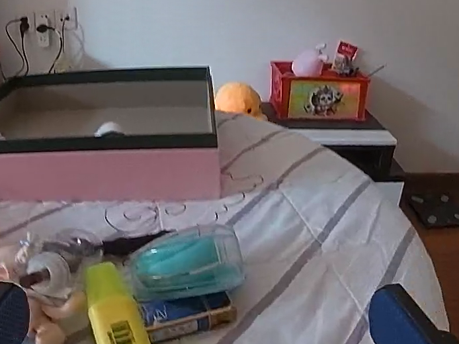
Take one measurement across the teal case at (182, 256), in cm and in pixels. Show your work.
True size ≈ 4.0 cm
Edge pixels: (179, 230), (188, 297)
Apparent size = √((188 − 179)² + (297 − 230)²) = 68 px
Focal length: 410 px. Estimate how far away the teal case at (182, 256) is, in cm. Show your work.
Depth = focal length × true size ÷ apparent size = 410 × 4.0 ÷ 68 = 24.1 cm
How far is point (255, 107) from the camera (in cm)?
129.0
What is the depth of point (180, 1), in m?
1.392
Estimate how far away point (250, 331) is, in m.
0.215
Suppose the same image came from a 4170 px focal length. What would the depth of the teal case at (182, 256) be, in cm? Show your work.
Depth = focal length × true size ÷ apparent size = 4170 × 4.0 ÷ 68 = 245.3 cm
